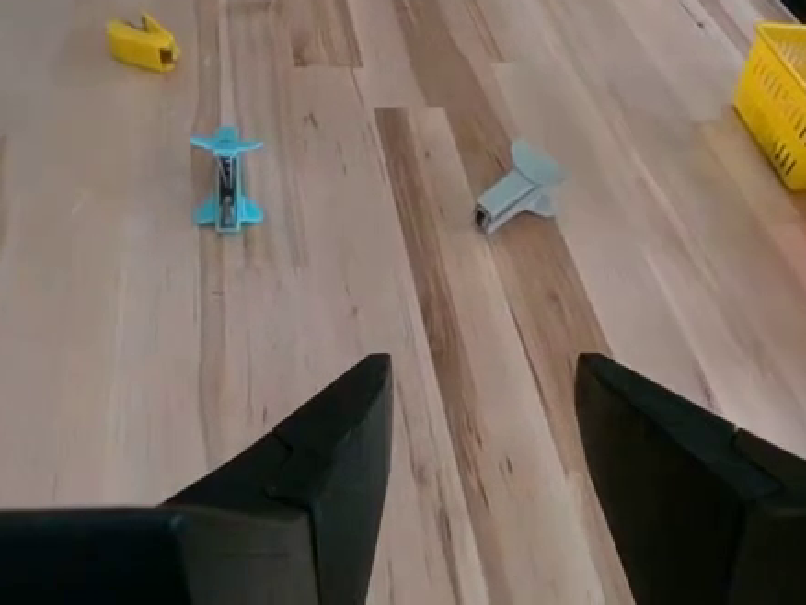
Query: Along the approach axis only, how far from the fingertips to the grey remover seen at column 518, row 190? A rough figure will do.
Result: Approximately 210 millimetres.
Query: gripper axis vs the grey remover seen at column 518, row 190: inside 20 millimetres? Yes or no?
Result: No.
